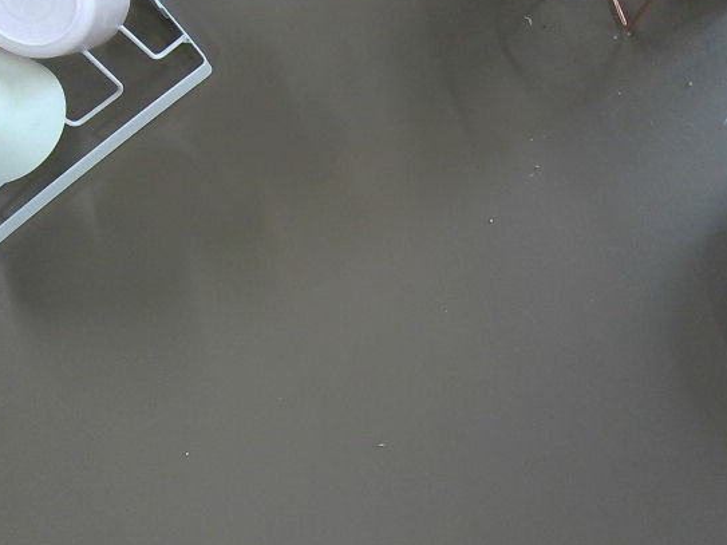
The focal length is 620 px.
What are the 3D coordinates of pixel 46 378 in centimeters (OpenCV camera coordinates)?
(-20.9, 7.0, 41.5)

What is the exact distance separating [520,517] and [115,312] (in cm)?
29.2

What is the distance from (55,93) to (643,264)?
1.207ft

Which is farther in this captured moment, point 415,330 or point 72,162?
point 72,162

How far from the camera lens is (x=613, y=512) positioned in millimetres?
384

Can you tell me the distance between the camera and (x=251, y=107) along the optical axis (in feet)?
1.421

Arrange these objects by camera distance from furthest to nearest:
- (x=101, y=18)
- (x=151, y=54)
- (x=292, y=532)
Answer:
(x=151, y=54) > (x=292, y=532) > (x=101, y=18)

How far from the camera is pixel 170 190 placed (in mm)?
428

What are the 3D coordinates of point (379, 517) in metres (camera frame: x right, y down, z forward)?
(0.010, 0.153, 0.391)

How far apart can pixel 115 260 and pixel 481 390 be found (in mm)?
258

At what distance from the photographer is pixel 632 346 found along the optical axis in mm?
397

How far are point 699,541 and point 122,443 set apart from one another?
0.366 m

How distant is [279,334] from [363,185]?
0.114m

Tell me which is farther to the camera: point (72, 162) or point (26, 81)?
point (72, 162)

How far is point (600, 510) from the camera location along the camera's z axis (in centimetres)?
38.5

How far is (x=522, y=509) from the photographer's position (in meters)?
0.387

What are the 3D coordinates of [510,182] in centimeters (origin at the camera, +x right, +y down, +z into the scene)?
(9.9, -6.0, 41.6)

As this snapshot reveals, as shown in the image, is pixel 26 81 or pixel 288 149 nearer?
pixel 26 81

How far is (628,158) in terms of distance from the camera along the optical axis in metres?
0.414

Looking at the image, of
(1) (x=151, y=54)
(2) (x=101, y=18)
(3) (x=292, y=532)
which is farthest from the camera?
(1) (x=151, y=54)

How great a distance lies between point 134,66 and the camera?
440 millimetres

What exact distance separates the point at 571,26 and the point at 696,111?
0.340 ft

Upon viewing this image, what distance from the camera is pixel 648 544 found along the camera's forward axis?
38.1 cm
